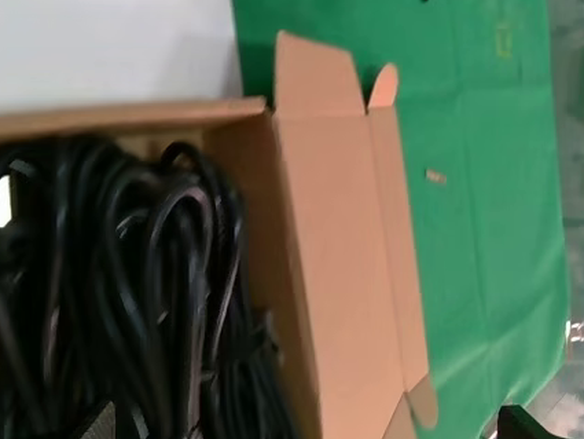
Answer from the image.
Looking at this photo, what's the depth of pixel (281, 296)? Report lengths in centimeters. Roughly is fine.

29 cm.

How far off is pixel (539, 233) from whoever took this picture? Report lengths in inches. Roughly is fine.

28 in.

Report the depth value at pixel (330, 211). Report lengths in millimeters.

358 mm.

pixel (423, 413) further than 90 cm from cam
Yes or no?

No.

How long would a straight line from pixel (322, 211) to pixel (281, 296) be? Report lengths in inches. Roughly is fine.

3 in.

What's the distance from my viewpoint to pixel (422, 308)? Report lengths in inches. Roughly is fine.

19 in.

